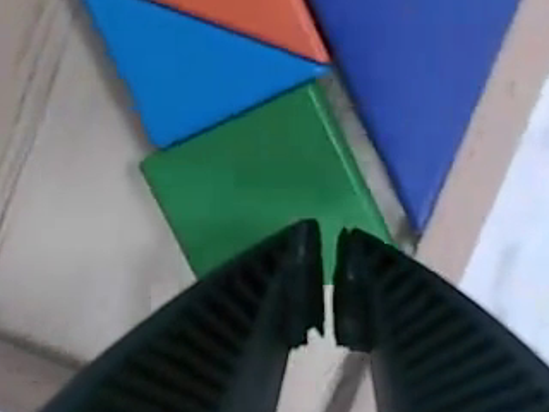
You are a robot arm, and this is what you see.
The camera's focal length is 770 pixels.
Prompt: Give me the depth of the surface at 440,11. Reply in plain English.
Response: It's 0.125 m away.

Prompt: the surface at 368,411 further than 0.3 m from cam
Response: Nope.

Prompt: How far away does the surface at 234,347 sit from the point where this was shot? Reply in plain English.
Response: I'd say 0.101 m.

Prompt: I'm checking: the surface at 484,397 further than 0.2 m from the camera?
Response: Nope.

